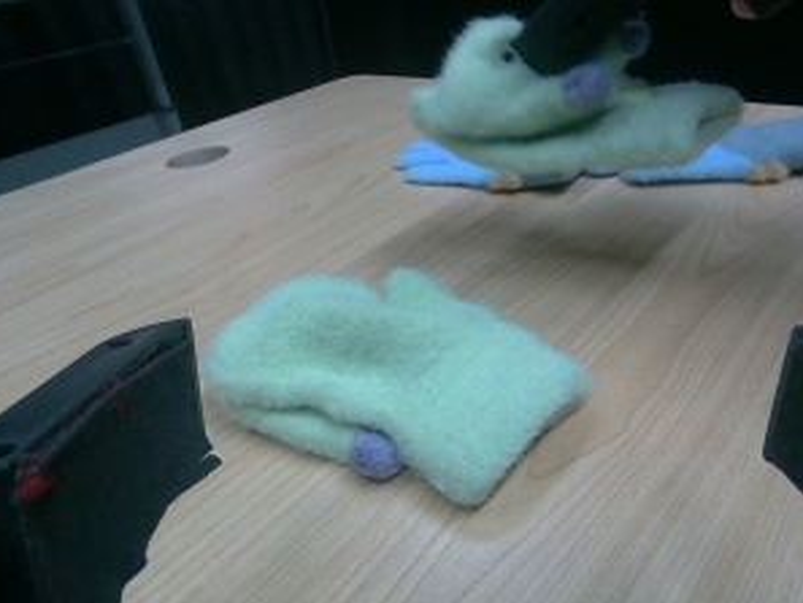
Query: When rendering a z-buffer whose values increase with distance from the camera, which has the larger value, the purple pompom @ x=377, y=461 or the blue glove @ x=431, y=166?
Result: The blue glove
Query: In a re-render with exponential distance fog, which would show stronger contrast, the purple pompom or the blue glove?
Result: The purple pompom
